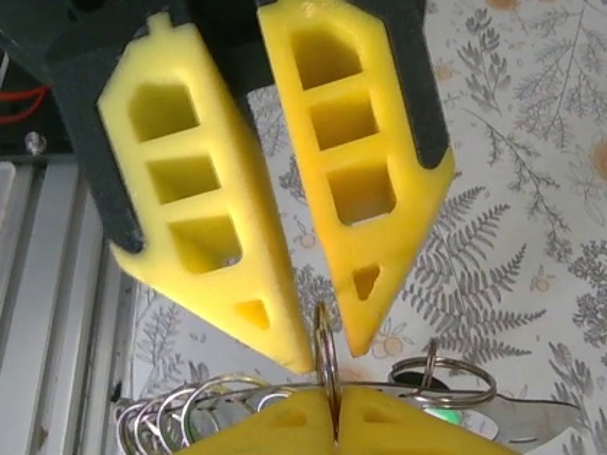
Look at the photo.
camera-nearest of the spot at <275, 10> and the spot at <509, 141> = spot at <275, 10>
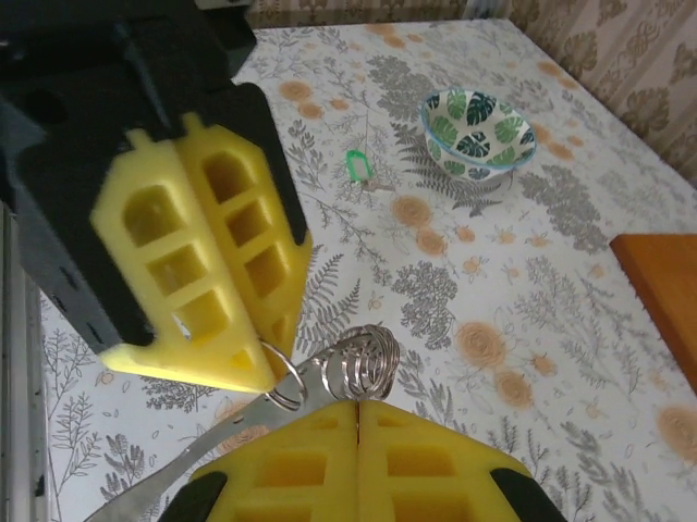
camera-nearest of the spot at <64, 123> and the spot at <342, 283> = spot at <64, 123>
